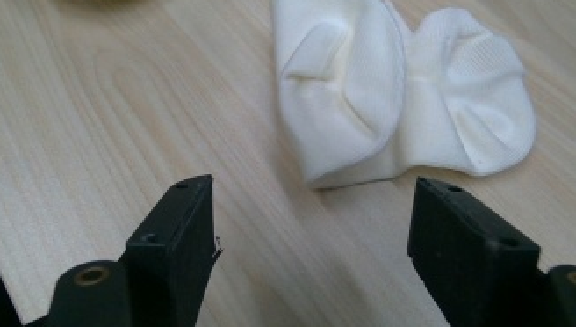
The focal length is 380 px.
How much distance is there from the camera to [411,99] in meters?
0.152

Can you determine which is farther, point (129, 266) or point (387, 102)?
point (387, 102)

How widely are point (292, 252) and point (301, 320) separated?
2.3 cm

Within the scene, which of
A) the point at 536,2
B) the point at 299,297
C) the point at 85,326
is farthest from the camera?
the point at 536,2

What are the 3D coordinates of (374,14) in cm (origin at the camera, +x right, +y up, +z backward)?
(3.2, 5.5, -14.3)

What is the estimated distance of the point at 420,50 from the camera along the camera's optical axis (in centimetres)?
16.1

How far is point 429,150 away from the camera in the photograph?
5.60 inches

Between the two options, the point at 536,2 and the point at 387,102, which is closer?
the point at 387,102

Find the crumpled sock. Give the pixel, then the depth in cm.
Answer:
(394, 95), 13.2 cm

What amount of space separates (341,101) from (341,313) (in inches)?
2.96

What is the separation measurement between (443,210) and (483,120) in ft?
0.300

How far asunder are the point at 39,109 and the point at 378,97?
133 mm

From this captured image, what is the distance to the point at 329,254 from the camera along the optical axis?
0.134m

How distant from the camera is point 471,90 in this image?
160 mm

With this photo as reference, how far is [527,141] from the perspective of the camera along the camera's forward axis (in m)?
0.153

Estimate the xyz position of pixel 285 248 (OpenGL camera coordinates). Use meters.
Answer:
(-0.001, -0.030, -0.134)

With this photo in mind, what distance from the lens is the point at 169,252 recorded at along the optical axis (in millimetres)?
67

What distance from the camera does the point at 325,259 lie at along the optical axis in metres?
0.133
